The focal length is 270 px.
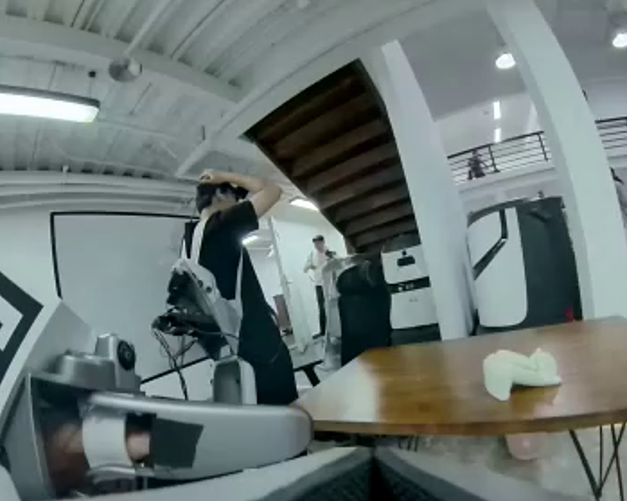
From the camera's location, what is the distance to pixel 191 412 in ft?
0.345

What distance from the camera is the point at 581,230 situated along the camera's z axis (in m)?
0.901

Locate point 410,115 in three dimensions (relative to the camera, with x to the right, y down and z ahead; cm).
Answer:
(67.2, -103.0, 191.2)

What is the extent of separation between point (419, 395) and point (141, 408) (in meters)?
0.588

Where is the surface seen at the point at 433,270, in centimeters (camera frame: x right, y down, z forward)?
(73.9, 10.3, 157.2)

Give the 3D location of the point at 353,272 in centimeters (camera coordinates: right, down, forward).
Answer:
(22.2, 11.9, 153.7)

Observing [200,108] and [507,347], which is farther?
[200,108]

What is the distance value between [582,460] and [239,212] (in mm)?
1459

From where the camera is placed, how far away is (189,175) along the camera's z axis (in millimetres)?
3078

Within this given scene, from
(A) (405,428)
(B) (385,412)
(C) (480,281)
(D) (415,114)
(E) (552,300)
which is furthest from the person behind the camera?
(D) (415,114)

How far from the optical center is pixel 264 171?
355.6 centimetres

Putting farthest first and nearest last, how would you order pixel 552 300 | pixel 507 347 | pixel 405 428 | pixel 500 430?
pixel 552 300 > pixel 507 347 > pixel 405 428 > pixel 500 430

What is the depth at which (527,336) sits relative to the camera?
2.175 ft

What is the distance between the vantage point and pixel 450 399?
458mm

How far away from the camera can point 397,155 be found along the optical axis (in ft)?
8.522

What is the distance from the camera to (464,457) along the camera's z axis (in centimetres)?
100.1

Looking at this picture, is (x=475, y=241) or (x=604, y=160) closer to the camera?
(x=604, y=160)

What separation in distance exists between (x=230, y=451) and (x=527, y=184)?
702.4 cm

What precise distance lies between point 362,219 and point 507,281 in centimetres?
215.5

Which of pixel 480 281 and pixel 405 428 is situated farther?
pixel 480 281

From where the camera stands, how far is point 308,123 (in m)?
2.637

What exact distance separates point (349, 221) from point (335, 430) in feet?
10.281

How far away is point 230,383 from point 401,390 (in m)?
0.791
